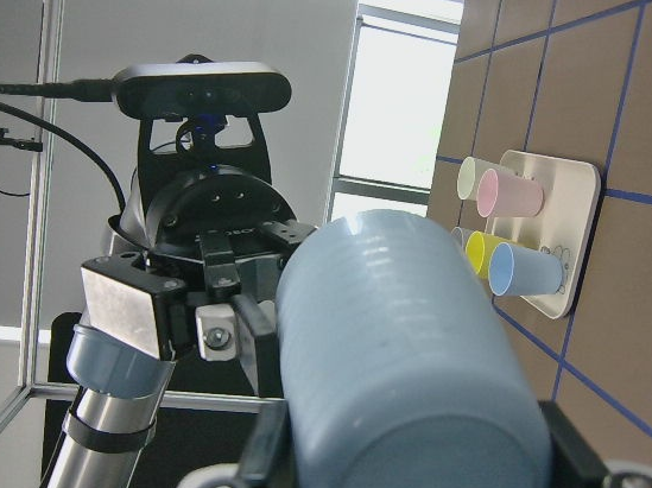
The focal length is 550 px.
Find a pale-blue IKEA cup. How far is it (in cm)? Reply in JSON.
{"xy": [520, 270], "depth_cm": 74.9}
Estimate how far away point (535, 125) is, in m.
0.922
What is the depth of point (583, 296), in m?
0.725
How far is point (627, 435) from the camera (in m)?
0.612
